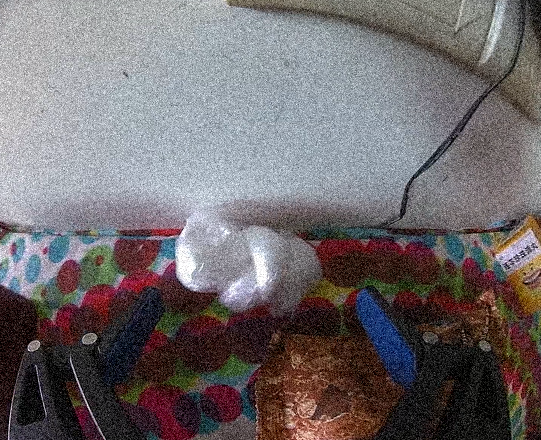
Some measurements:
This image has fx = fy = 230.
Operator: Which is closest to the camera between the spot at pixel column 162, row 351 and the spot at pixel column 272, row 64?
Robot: The spot at pixel column 272, row 64
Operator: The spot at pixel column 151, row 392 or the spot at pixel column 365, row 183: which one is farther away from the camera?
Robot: The spot at pixel column 365, row 183
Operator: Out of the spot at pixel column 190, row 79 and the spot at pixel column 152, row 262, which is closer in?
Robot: The spot at pixel column 190, row 79
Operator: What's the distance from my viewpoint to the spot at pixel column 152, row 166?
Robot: 10.8 cm
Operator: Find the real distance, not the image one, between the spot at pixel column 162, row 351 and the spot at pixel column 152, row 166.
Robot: 9.8 cm
